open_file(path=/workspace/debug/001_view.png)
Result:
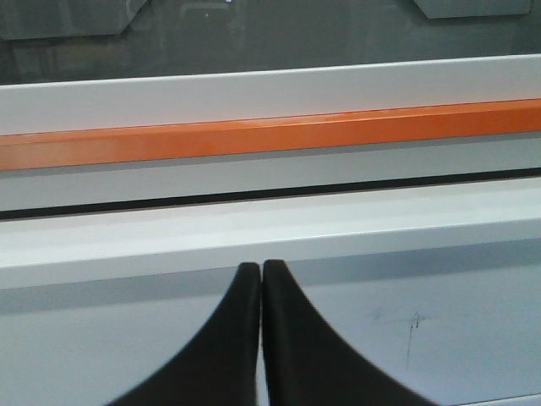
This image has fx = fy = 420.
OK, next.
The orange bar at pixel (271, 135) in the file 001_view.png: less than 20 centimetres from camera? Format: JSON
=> {"estimate": false}
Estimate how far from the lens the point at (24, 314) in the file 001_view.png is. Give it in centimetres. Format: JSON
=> {"estimate_cm": 32}
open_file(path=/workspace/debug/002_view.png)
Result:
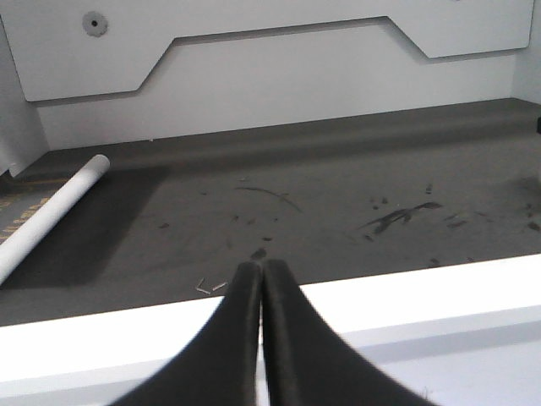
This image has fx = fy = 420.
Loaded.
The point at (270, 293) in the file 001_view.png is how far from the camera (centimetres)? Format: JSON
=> {"estimate_cm": 10}
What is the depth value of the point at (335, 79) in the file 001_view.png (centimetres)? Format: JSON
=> {"estimate_cm": 32}
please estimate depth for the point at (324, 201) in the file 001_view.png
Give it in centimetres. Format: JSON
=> {"estimate_cm": 34}
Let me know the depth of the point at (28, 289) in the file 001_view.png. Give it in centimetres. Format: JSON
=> {"estimate_cm": 31}
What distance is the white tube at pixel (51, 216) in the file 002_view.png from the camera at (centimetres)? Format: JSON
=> {"estimate_cm": 59}
